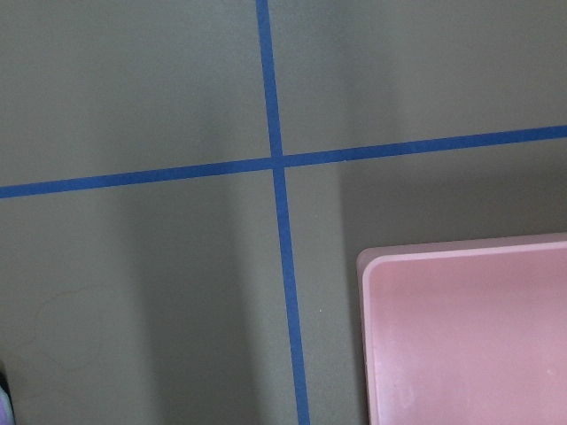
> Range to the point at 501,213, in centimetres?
33.8
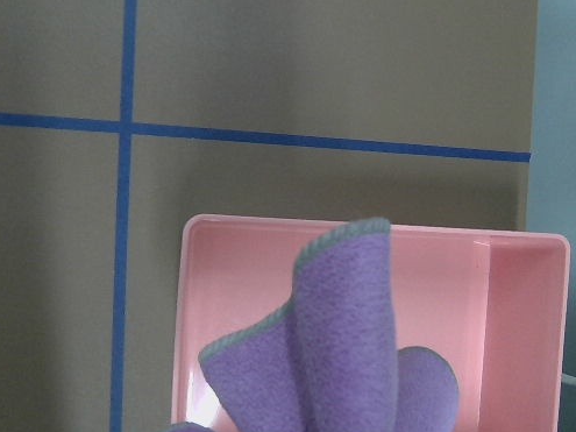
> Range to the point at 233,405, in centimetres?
17.1
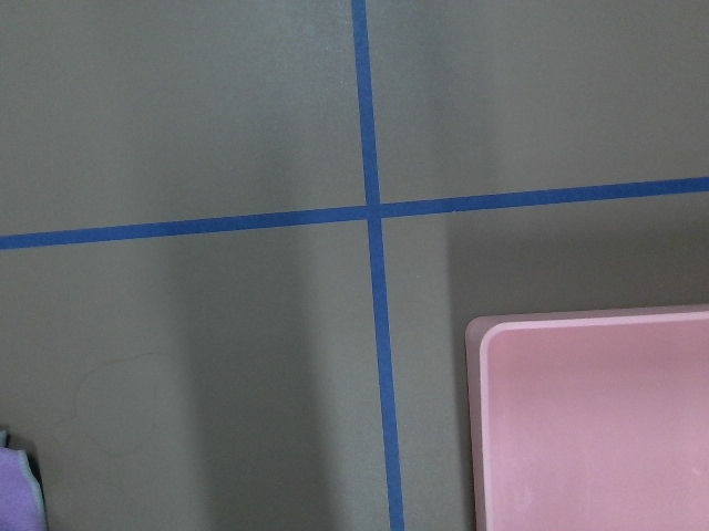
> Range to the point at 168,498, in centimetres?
37.4
